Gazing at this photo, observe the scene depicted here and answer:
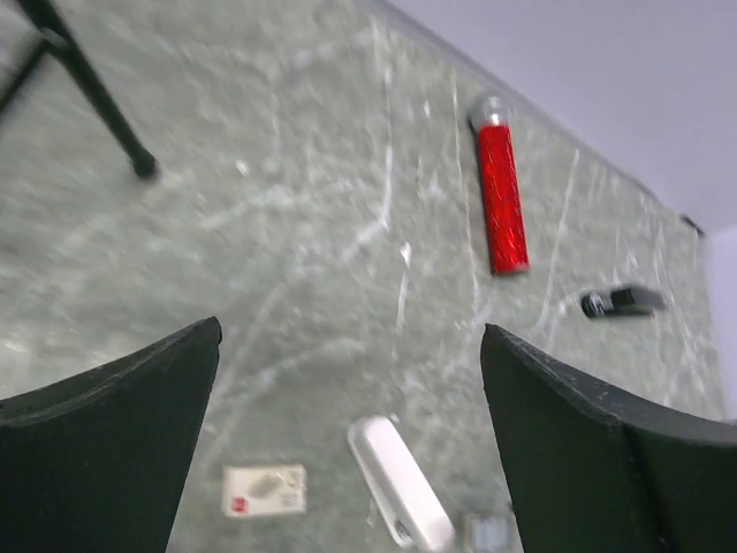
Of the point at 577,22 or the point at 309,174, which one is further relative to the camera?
the point at 577,22

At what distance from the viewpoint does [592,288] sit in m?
0.602

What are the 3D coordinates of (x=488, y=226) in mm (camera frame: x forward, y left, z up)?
(520, -141, 61)

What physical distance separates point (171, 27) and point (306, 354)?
318mm

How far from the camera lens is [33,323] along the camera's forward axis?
291 mm

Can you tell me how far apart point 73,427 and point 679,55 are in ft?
2.360

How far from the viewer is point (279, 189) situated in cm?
41.1

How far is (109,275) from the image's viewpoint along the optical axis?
322 mm

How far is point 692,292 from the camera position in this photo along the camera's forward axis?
2.424 feet

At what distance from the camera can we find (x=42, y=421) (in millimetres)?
70

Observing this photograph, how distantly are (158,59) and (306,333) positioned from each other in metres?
0.271

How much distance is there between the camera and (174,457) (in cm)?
11.6

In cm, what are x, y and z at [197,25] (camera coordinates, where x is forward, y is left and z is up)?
(41.7, 15.9, 23.7)

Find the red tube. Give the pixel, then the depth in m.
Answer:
(503, 196), 0.516 m

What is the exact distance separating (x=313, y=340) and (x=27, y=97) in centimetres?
28.2

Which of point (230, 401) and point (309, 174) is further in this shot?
point (309, 174)

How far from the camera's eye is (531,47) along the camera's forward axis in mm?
588
